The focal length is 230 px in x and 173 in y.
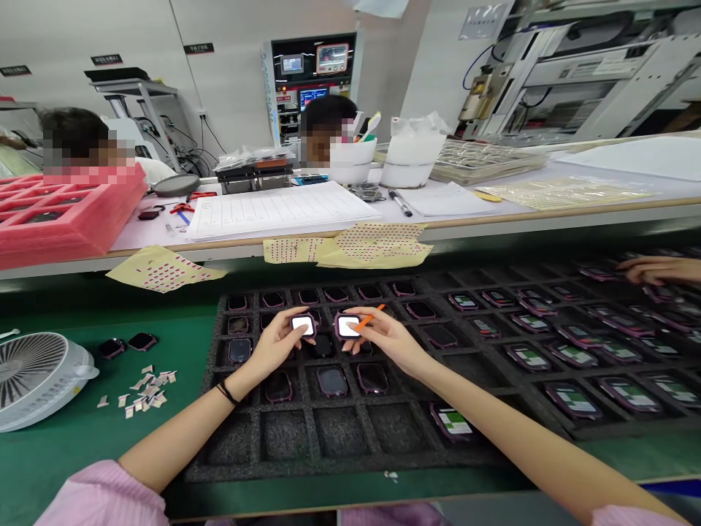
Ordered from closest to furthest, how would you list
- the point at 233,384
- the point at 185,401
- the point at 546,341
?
1. the point at 233,384
2. the point at 185,401
3. the point at 546,341

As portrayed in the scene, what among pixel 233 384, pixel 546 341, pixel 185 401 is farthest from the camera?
pixel 546 341

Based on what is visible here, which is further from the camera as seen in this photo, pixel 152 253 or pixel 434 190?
pixel 434 190

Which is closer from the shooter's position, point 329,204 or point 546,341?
point 329,204

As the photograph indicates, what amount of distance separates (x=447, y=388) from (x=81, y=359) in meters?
0.56

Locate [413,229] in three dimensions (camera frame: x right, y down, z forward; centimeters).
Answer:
(8.7, -6.5, 39.7)

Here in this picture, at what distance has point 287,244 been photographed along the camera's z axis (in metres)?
0.34

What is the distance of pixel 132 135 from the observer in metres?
1.38

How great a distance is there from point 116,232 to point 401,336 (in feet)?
1.57

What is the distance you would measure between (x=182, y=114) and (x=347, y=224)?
3.06 m

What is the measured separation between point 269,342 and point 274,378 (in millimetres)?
135

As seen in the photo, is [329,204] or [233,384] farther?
[329,204]

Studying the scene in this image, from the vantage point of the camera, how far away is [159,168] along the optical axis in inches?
32.03

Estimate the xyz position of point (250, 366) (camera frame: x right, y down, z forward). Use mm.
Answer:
(-129, 184, 283)

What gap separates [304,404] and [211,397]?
4.86 inches

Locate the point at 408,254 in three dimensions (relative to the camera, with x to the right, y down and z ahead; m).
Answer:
(0.091, -0.020, 0.442)

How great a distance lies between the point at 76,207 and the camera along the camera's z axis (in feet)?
0.67

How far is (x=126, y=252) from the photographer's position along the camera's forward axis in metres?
0.26

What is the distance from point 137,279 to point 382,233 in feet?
1.36

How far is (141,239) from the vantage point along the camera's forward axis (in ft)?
0.93

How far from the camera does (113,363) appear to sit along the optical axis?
31.4 centimetres

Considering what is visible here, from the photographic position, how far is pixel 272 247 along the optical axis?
1.112 ft

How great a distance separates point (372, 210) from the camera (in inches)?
15.93
